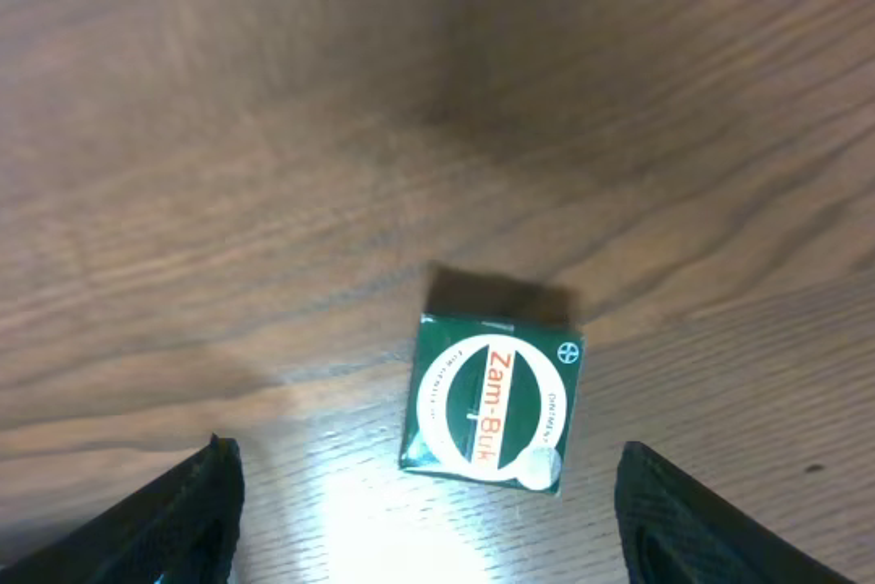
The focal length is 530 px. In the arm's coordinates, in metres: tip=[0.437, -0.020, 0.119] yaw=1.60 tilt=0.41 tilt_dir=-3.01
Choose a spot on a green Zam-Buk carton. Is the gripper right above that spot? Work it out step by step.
Green Zam-Buk carton: at (493, 404)
Going straight down, the gripper lands at: (440, 376)
Error right in the image ~ 0.021 m
Error up in the image ~ -0.010 m
Image right, in the arm's axes = (cos(yaw), sin(yaw)) = (cos(1.60), sin(1.60)) = (-0.029, 1.000)
Image up, in the arm's axes = (-sin(yaw), cos(yaw)) = (-1.000, -0.029)
Move = error right * image right + error up * image up = 0.021 * (-0.029, 1.000) + (-0.010) * (-1.000, -0.029) = (0.009, 0.021) m
Goal = tip + move = (0.437, -0.020) + (0.009, 0.021) = (0.446, 0.001) m
Distance to move = sqrt(0.009**2 + 0.021**2) = 0.023 m
Lined up (within 0.02 m)? 0.023 >= 0.02, so no
